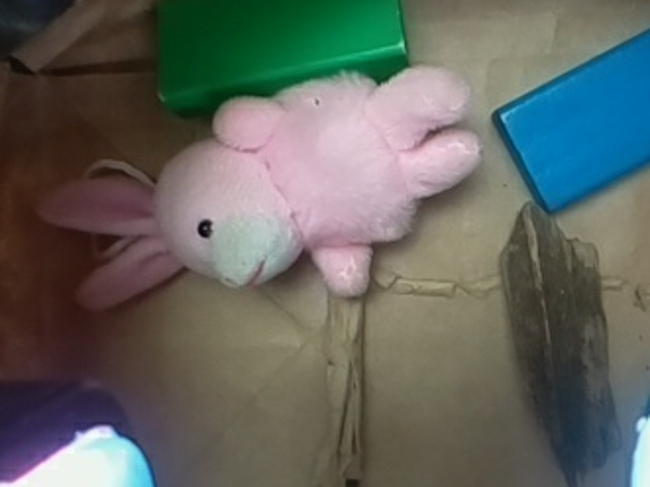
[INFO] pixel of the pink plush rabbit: (281, 189)
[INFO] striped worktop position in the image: No striped worktop in this image
